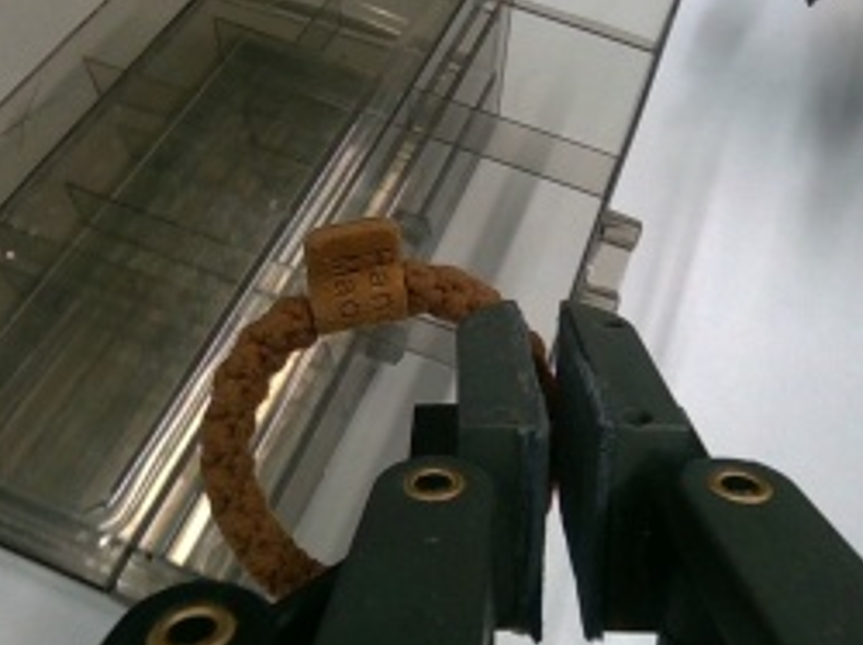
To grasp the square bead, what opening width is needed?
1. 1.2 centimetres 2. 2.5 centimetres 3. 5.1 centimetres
1. 1.2 centimetres

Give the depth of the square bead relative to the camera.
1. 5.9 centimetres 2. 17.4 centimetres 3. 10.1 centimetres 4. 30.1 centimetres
3. 10.1 centimetres

